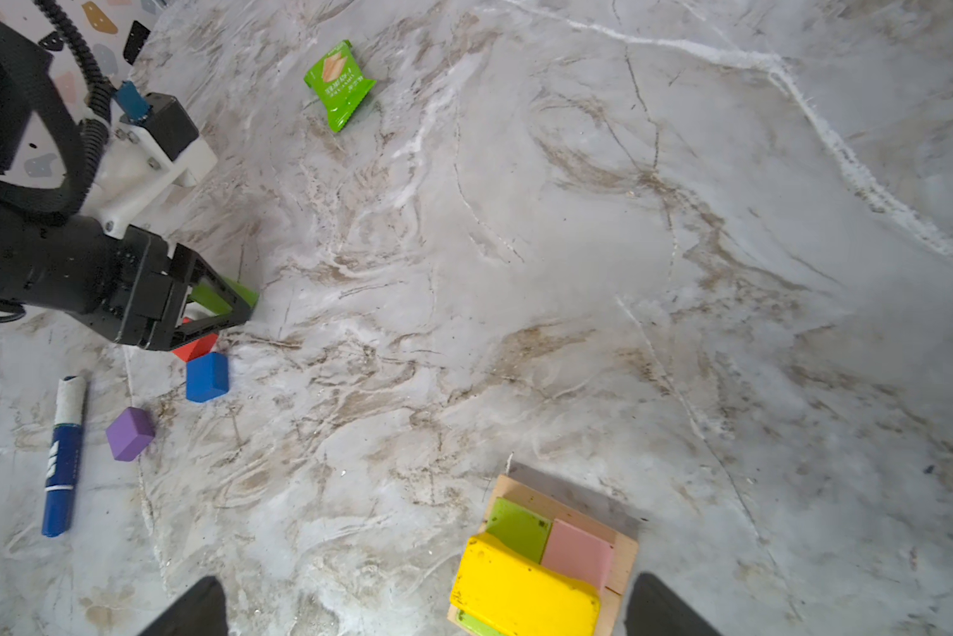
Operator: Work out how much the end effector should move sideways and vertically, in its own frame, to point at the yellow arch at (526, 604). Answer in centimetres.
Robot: Move 4.2 centimetres to the right and 7.7 centimetres down.
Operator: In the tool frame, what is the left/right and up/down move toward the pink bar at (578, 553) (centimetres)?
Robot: The alignment correction needed for the pink bar at (578, 553) in the end effector's frame is 7.3 centimetres to the right and 8.2 centimetres down.
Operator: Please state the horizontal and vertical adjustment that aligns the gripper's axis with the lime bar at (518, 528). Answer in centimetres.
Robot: To center the lime bar at (518, 528) on the tool axis, the gripper moves 4.7 centimetres to the right and 8.2 centimetres down.
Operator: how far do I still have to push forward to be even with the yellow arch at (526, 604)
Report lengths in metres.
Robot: Around 0.051 metres to go.
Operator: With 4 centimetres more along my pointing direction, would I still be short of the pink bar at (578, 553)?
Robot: yes
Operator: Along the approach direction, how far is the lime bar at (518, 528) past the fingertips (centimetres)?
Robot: 9.2 centimetres or so.
